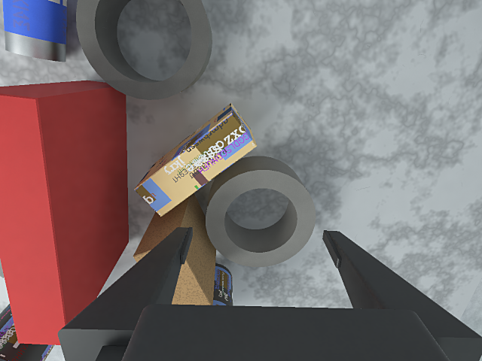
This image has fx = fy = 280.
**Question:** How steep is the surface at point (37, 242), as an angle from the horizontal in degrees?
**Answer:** 0°

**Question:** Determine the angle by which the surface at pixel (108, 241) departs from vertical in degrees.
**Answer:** 0°

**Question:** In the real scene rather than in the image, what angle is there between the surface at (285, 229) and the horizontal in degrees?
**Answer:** 90°

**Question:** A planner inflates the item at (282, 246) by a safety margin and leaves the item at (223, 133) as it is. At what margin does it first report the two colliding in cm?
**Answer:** 1.8 cm

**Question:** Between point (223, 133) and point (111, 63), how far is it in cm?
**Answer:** 11.1 cm

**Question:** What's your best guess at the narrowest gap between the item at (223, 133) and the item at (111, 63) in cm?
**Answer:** 3.7 cm

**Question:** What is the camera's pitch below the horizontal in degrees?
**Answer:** 69°

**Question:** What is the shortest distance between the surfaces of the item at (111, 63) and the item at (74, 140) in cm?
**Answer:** 0.3 cm

